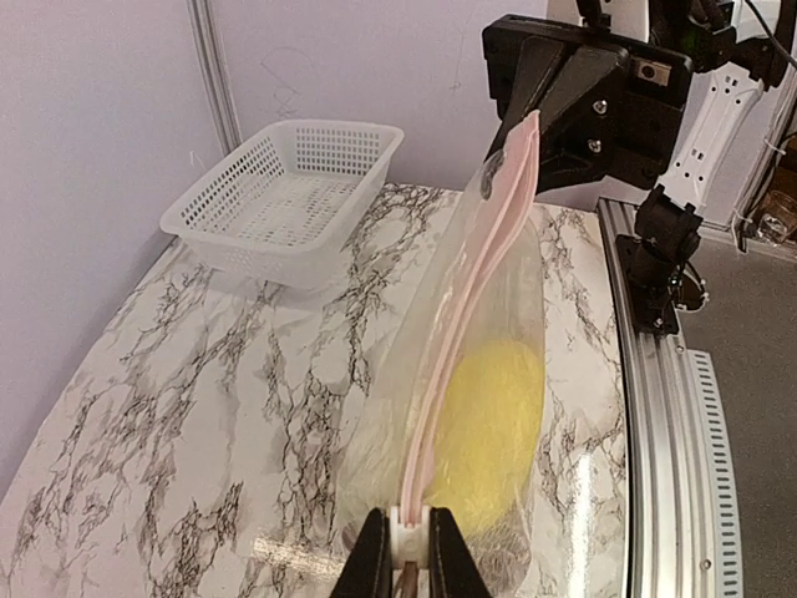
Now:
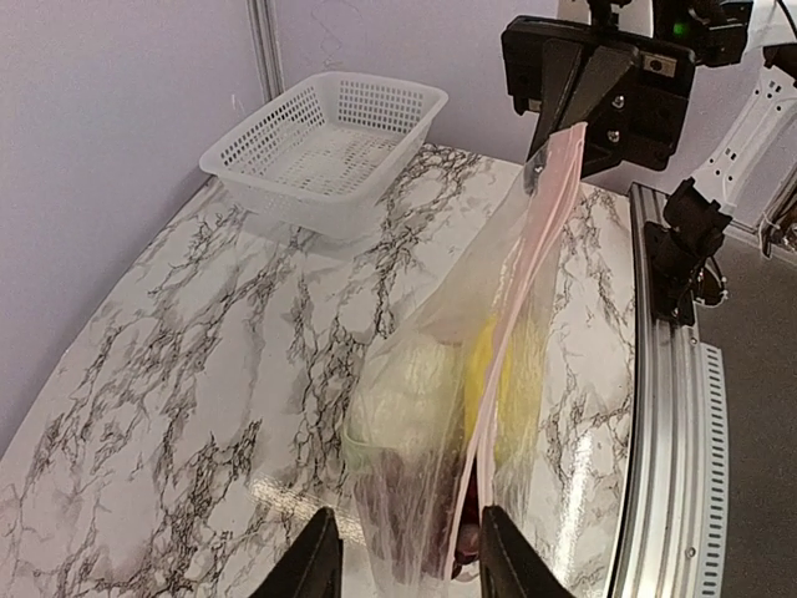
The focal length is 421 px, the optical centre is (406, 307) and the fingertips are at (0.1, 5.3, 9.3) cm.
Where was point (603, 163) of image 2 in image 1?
[580, 175]
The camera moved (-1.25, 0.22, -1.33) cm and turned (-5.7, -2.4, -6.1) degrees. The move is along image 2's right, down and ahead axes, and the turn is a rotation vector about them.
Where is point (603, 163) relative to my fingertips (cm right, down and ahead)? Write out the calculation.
Match in image 1: (580, 175)
Lens distortion: too large to triangulate
Depth ≈ 19.0 cm
Right of the camera ≈ 10.0 cm
Down from the camera ≈ -7.3 cm
From the fingertips = (right, down, depth) − fingertips = (10.0, -7.3, 19.0) − (0.1, 5.3, 9.3) = (9.9, -12.6, 9.7) cm
Between the fingers? no
